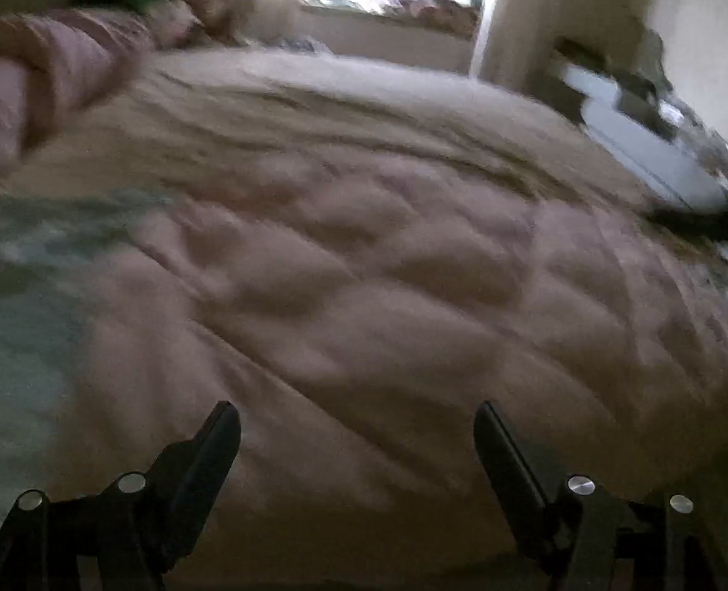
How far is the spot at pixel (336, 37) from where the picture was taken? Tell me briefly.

Depth: 210.2 cm.

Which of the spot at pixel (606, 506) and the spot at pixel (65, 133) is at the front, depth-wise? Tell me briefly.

the spot at pixel (606, 506)

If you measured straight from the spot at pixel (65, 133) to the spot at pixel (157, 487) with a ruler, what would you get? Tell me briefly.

Looks like 77.5 cm.

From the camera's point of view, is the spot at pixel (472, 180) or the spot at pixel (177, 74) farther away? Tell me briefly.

Looks like the spot at pixel (177, 74).

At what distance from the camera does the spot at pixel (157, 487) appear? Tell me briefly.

6.8 cm.

